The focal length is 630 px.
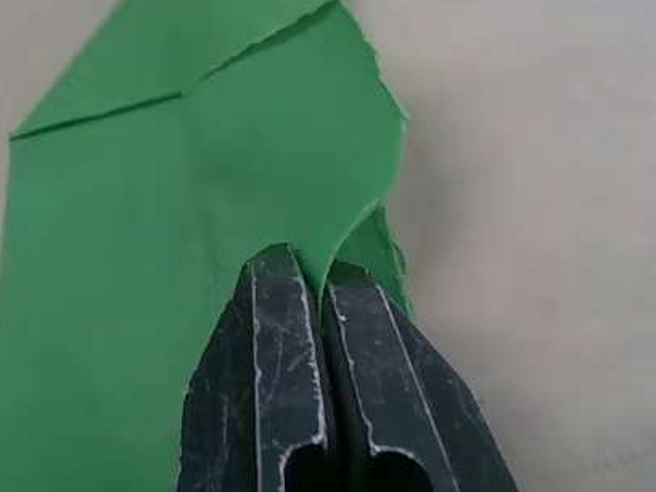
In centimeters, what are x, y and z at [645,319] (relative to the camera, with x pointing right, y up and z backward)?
(4.6, -1.0, -9.8)

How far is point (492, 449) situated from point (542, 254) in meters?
0.045

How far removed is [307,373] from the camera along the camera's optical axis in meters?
0.067

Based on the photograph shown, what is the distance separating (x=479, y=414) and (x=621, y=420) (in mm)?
34

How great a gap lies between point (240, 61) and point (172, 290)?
0.048 m

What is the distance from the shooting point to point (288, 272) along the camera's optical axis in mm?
91

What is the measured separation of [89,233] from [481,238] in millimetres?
73

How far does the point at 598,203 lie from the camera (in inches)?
4.14

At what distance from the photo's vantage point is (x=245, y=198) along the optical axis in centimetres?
11.5

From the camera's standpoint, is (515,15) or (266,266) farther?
(515,15)

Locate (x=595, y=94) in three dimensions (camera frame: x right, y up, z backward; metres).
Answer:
(0.046, 0.026, -0.112)

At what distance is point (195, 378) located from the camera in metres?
0.068

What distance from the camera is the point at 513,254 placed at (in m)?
0.104

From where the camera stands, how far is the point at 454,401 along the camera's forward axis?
7.0 centimetres

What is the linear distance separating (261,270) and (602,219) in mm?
55

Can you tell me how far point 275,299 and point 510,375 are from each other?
0.129ft

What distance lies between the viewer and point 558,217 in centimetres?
10.5

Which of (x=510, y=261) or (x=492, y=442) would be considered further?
(x=510, y=261)

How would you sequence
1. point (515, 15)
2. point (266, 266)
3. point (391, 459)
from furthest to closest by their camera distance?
point (515, 15) → point (266, 266) → point (391, 459)

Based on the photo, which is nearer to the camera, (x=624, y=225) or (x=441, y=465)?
(x=441, y=465)

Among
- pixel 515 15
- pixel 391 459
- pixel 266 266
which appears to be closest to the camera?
pixel 391 459

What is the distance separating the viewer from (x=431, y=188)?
0.358 feet

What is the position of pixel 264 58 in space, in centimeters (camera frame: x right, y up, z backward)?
(-1.3, 3.7, -12.2)
